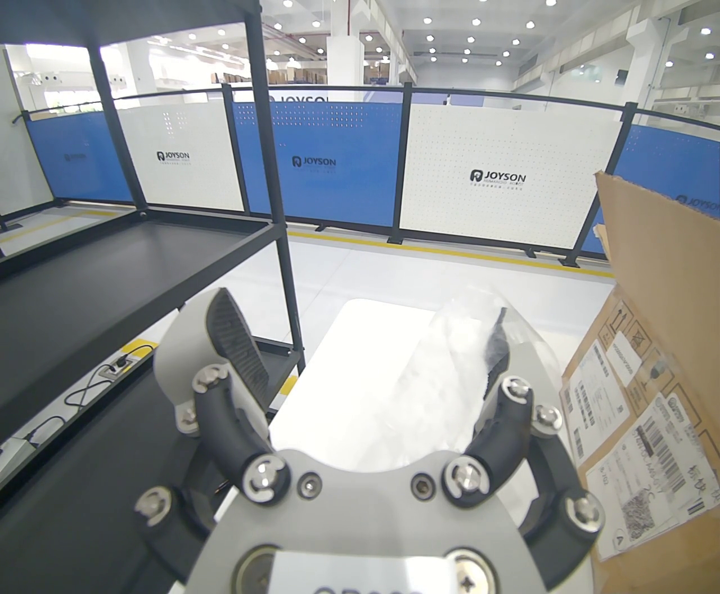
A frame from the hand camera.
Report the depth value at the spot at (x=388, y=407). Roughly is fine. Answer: The spot at (x=388, y=407) sits 32 centimeters from the camera.
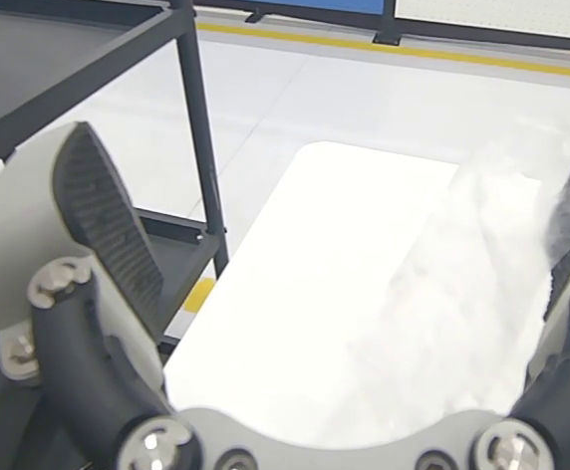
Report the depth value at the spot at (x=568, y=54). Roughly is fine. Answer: The spot at (x=568, y=54) sits 211 centimeters from the camera.
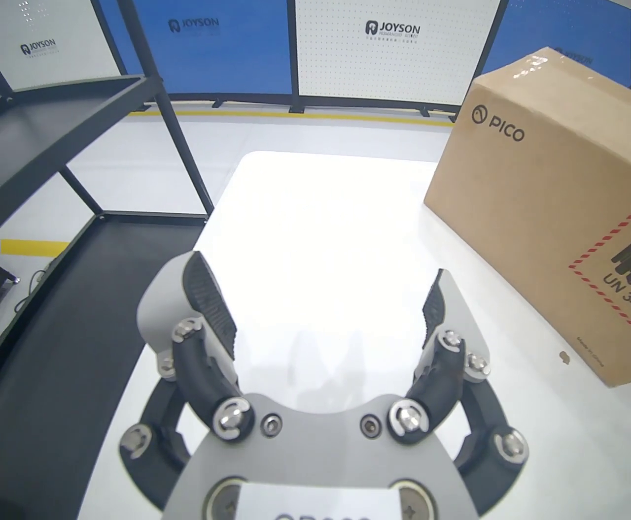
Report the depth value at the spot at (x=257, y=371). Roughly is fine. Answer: The spot at (x=257, y=371) sits 21 centimeters from the camera.
